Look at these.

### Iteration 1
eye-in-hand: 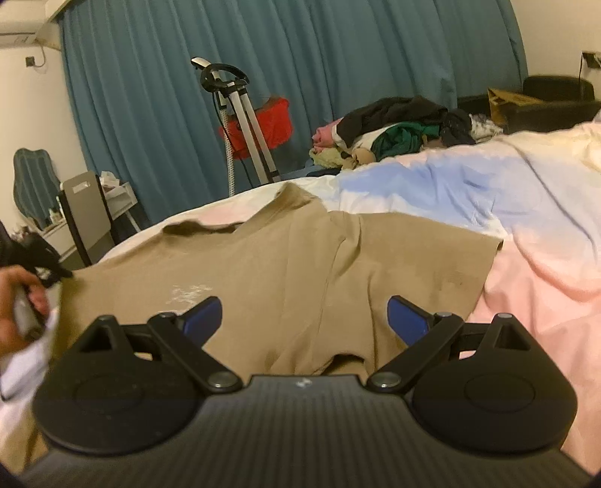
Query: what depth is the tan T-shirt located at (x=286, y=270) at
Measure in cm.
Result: 28.7
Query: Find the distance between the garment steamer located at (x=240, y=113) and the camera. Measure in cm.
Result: 97.2
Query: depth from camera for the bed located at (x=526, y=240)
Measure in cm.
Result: 21.8

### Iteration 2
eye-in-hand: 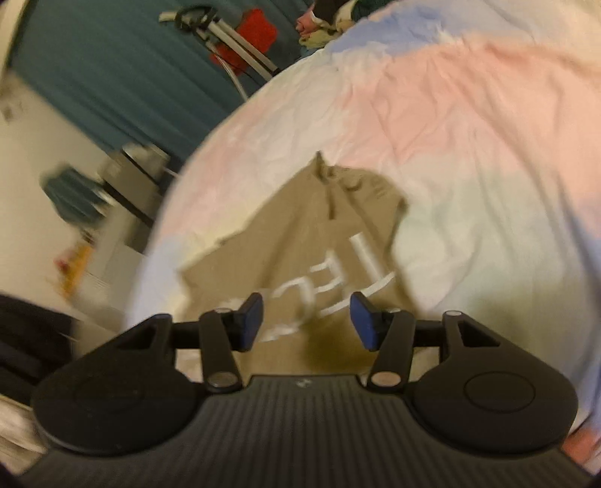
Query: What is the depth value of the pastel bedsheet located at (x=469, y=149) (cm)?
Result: 20.0
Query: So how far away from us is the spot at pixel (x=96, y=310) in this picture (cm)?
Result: 104.0
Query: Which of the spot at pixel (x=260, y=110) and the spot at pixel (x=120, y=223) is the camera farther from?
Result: spot at pixel (x=120, y=223)
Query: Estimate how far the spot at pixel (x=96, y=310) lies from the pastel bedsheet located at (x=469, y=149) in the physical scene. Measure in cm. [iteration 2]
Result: 148.8
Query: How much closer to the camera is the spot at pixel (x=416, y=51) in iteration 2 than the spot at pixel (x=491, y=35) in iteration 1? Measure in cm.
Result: 75.2
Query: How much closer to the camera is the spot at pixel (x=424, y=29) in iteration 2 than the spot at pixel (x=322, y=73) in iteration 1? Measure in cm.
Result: 99.6
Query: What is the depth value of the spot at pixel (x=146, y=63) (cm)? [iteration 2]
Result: 132.2
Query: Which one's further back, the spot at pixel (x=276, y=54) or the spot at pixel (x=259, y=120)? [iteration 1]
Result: spot at pixel (x=276, y=54)
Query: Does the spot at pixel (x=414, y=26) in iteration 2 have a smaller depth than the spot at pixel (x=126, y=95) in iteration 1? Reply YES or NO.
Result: YES.
